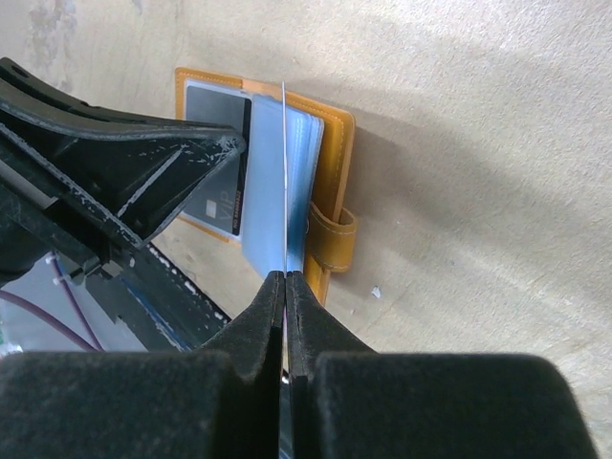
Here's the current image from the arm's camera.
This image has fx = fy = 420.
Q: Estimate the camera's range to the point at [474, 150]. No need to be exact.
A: ~17 cm
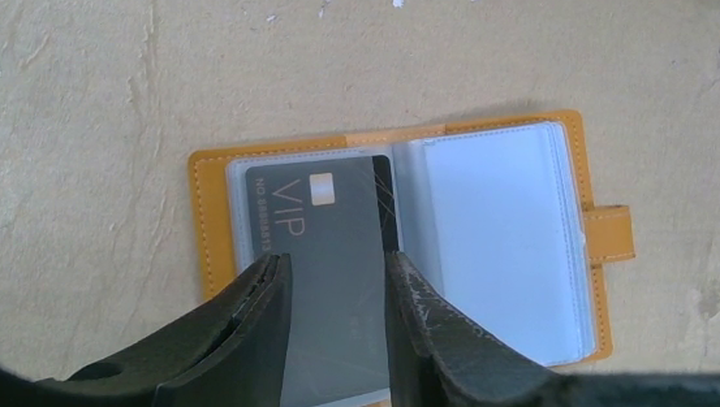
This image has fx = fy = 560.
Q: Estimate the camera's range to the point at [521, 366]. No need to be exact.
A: ~8 cm
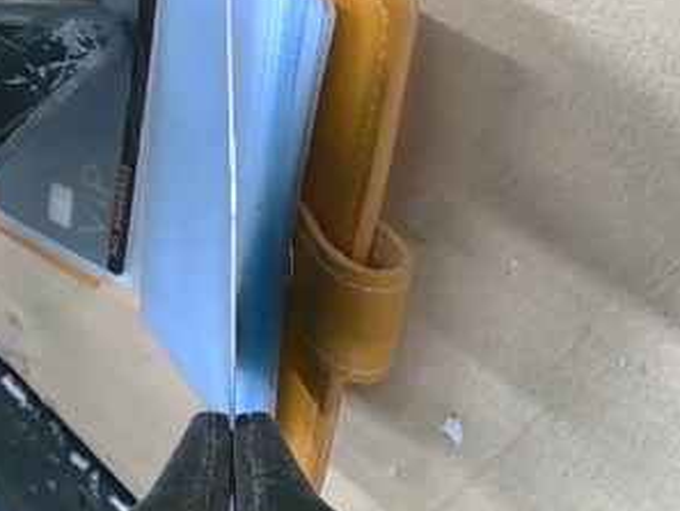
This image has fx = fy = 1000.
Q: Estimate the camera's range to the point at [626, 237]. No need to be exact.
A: ~18 cm
